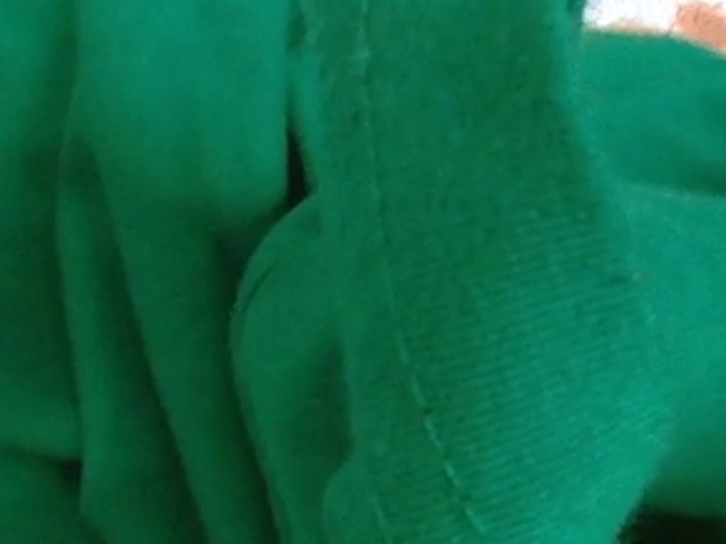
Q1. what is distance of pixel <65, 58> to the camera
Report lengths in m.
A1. 0.183 meters

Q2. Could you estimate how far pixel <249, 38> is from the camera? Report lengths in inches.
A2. 6.6 inches

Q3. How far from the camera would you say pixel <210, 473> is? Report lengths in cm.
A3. 14.6 centimeters

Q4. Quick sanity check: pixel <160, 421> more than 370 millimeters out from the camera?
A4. no

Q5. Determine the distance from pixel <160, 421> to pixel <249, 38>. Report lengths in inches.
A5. 2.6 inches

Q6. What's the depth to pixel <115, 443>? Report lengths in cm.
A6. 14.9 centimeters

